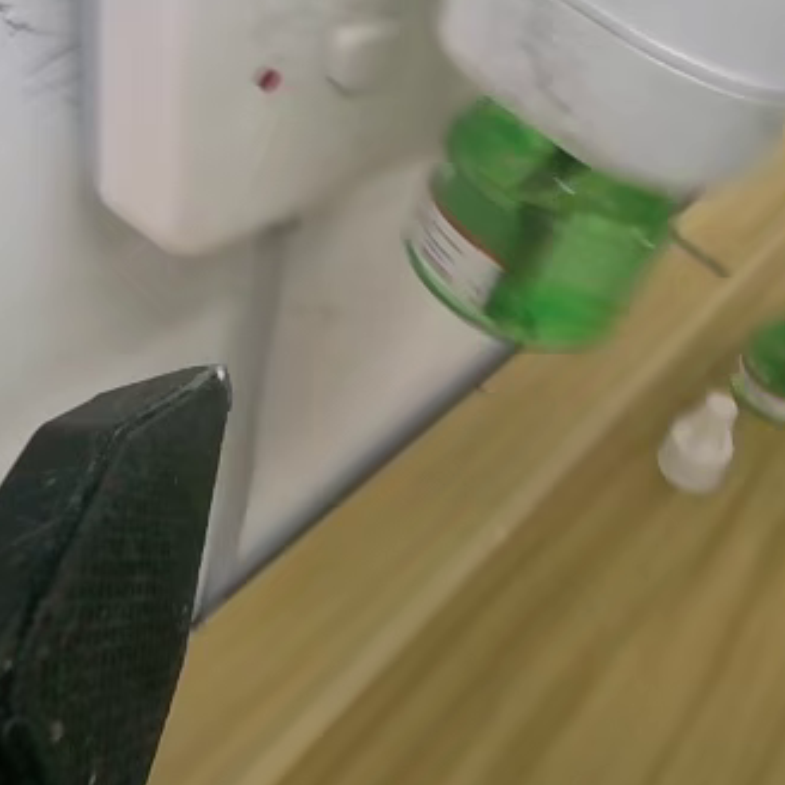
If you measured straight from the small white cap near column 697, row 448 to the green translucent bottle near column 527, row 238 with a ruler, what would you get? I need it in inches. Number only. 9.6
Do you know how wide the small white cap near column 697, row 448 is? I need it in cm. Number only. 2.6
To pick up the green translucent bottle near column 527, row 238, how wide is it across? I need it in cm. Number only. 4.1
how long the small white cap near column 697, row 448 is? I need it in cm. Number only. 4.3
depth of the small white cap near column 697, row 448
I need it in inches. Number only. 14.9
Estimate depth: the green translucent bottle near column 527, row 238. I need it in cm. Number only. 15.7
